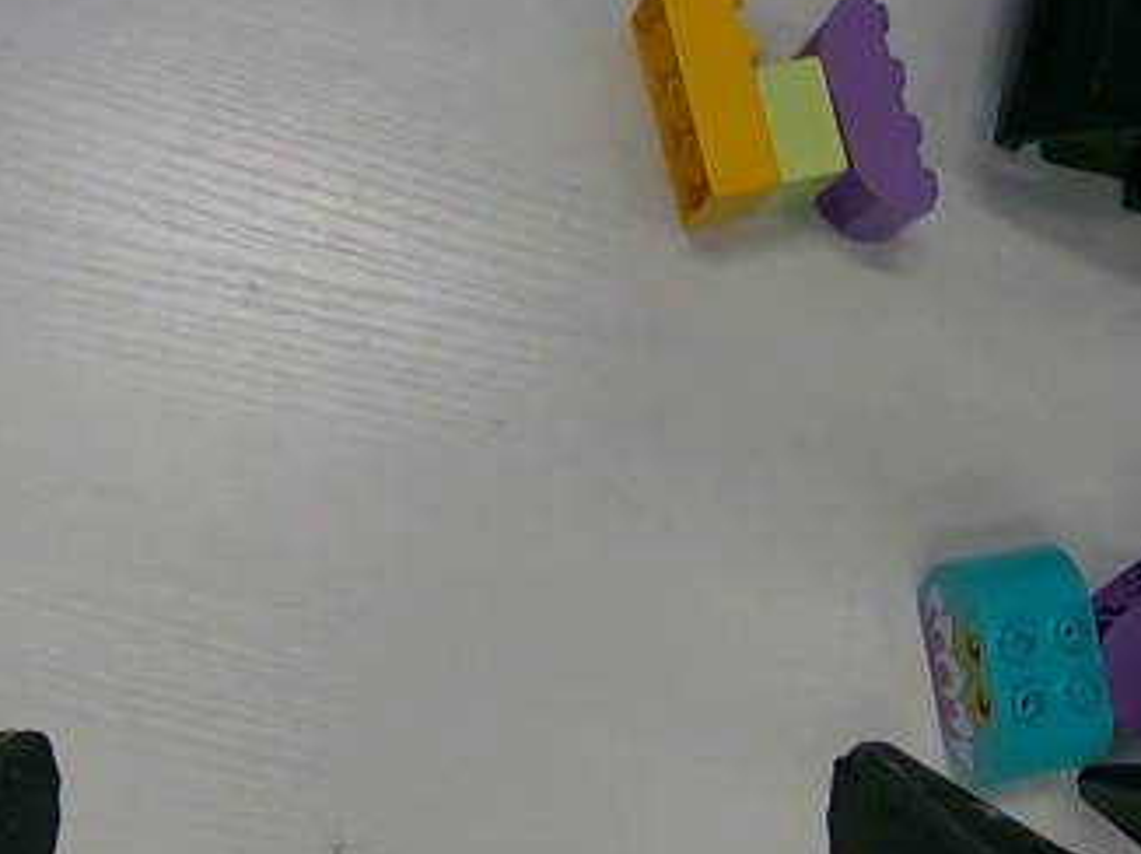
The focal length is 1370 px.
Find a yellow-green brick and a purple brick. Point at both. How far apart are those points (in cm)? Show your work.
Yellow-green brick: at (796, 96), depth ≈ 36.0 cm
Purple brick: at (890, 187), depth ≈ 36.3 cm
Offset across the image ≈ 3.5 cm
Depth offset = 36.3 - 36.0 = 0.3 cm
Distance = sqrt(offset across the image^2 + depth offset^2) = sqrt(3.5^2 + 0.3^2) = 3.5 cm
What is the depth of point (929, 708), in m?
0.394
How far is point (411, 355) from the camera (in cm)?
37.9
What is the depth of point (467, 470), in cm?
38.0
